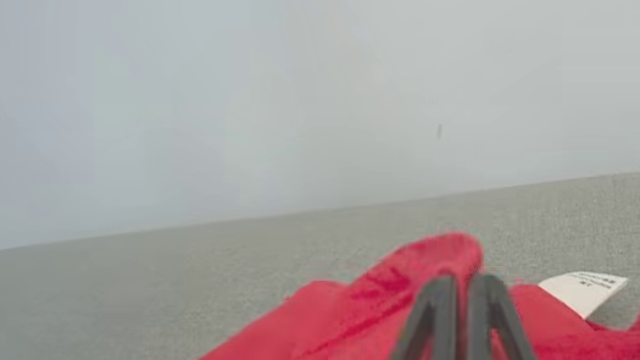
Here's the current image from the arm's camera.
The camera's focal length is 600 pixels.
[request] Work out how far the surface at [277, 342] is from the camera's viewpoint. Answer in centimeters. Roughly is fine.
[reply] Its depth is about 28 centimeters.
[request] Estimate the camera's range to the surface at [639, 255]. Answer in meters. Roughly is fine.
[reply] Approximately 0.28 meters.
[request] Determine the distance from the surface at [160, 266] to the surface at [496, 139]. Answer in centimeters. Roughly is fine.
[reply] Approximately 31 centimeters.
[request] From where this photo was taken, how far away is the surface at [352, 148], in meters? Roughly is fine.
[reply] The depth is 0.63 meters.
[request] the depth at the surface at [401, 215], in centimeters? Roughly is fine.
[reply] Maybe 42 centimeters.
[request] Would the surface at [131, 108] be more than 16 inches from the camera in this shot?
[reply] Yes.
